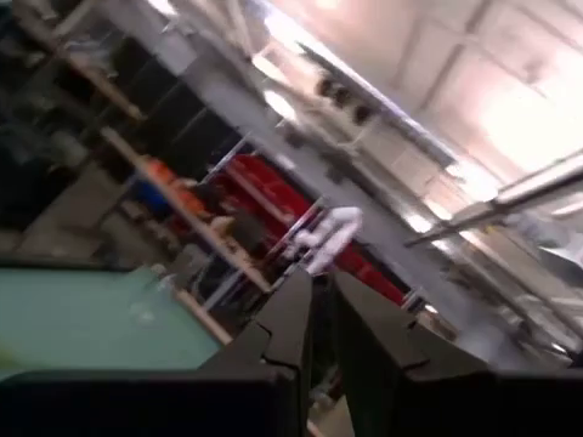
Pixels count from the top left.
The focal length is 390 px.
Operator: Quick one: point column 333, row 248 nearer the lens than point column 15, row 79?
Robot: yes
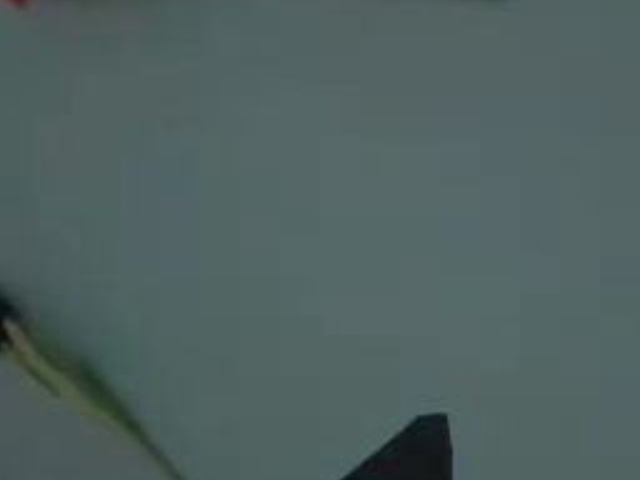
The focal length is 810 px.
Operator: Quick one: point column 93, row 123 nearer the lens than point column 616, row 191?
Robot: no
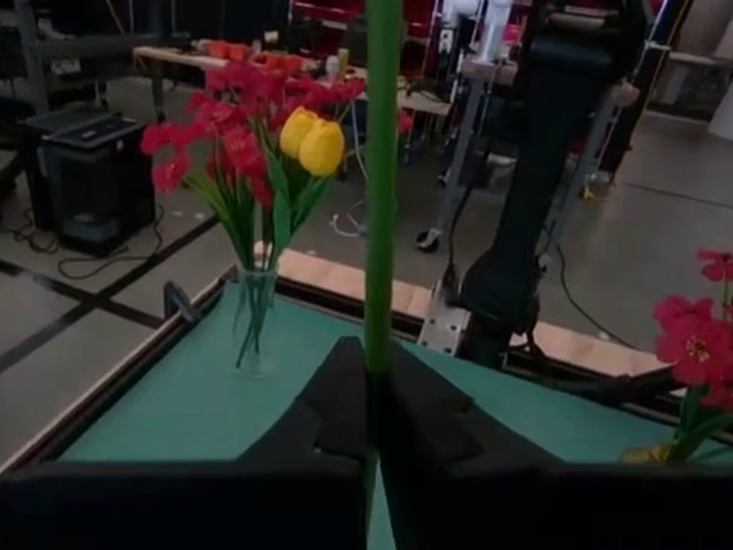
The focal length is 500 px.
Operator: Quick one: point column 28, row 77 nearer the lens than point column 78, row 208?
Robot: no
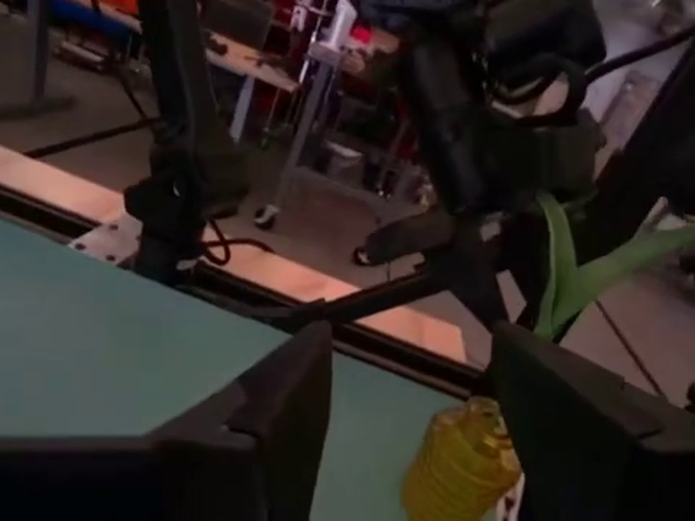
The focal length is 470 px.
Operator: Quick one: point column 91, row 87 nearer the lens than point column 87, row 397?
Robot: no
